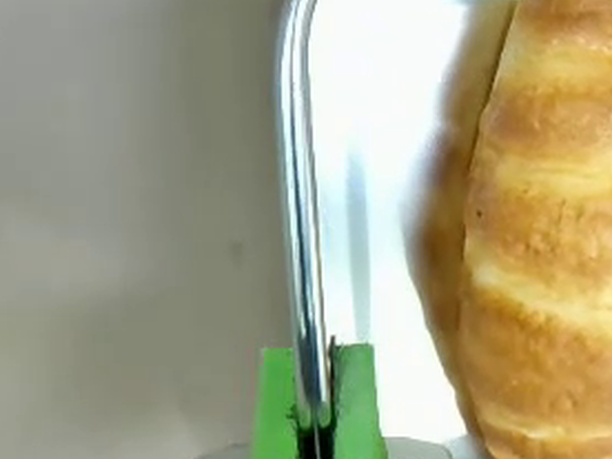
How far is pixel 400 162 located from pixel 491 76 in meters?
0.028

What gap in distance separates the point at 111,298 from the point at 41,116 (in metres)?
0.043

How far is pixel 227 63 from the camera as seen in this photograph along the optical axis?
6.42 inches

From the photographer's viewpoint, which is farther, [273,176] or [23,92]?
[273,176]

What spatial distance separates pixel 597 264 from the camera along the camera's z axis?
15.7 cm

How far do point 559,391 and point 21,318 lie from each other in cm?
11.8

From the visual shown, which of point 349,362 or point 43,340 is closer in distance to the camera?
point 349,362

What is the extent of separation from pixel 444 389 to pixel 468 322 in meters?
0.032

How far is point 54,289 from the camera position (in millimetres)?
169

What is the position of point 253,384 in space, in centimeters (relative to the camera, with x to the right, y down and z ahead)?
(-1.2, 3.7, 19.1)

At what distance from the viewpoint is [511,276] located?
0.534 feet

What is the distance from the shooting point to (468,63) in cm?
17.2

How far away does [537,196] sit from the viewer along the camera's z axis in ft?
0.519

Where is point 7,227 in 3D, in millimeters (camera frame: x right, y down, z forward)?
(-62, 0, 161)

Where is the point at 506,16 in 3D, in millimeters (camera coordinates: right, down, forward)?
(44, -46, 170)

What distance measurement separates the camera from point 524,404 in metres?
0.172

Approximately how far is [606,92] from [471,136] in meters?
0.034

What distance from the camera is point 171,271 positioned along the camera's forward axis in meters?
0.175

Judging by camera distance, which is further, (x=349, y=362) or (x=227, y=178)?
(x=227, y=178)

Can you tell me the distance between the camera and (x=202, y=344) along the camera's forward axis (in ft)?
0.603

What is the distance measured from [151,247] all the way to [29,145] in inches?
1.35
